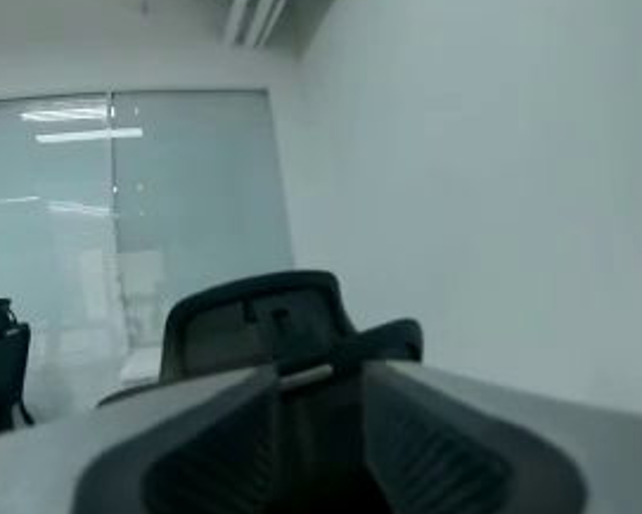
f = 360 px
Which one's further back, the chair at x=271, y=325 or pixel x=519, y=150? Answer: pixel x=519, y=150
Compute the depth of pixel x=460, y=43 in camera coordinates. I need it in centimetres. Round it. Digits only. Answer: 111
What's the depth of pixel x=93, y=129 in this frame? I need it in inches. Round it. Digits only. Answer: 73
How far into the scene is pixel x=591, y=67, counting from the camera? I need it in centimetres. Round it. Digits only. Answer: 74
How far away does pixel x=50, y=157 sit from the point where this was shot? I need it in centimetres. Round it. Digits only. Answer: 176
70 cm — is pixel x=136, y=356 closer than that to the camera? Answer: No.
